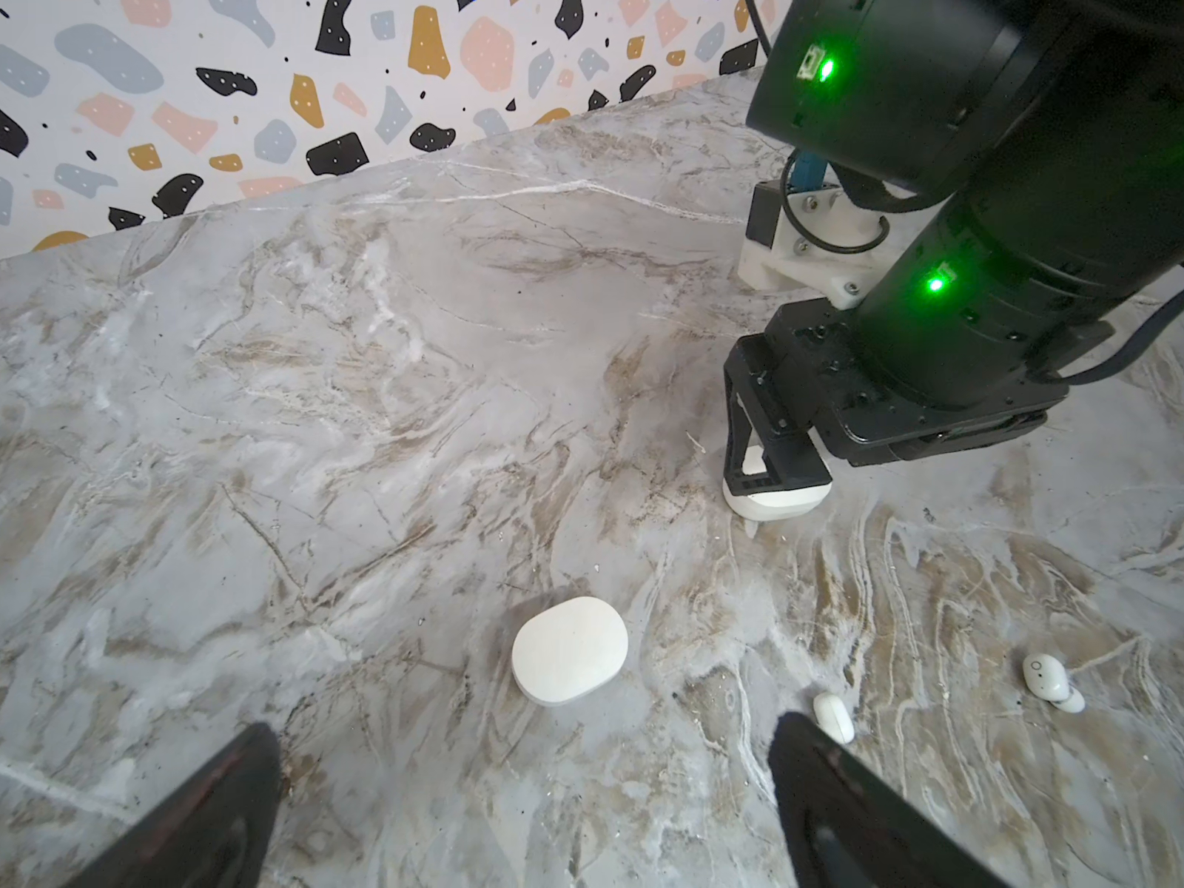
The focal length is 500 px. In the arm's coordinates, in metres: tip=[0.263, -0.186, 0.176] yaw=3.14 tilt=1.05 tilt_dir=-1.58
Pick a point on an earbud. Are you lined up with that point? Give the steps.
Earbud: at (1047, 679)
Where the gripper would land if lowered straight down: (513, 794)
Offset right in the image ~ 0.271 m
Offset up in the image ~ 0.042 m
Image right, in the arm's axes = (cos(yaw), sin(yaw)) = (cos(3.14), sin(3.14)) = (-1.000, 0.002)
Image up, in the arm's axes = (-sin(yaw), cos(yaw)) = (-0.002, -1.000)
Move = offset right * image right + offset up * image up = 0.271 * (-1.000, 0.002) + 0.042 * (-0.002, -1.000) = (-0.271, -0.041) m
Goal = tip + move = (0.263, -0.186) + (-0.271, -0.041) = (-0.008, -0.227) m
Length of the move = sqrt((-0.271)**2 + (-0.041)**2) = 0.274 m
Lined up (within 0.02 m)? 0.274 >= 0.02, so no
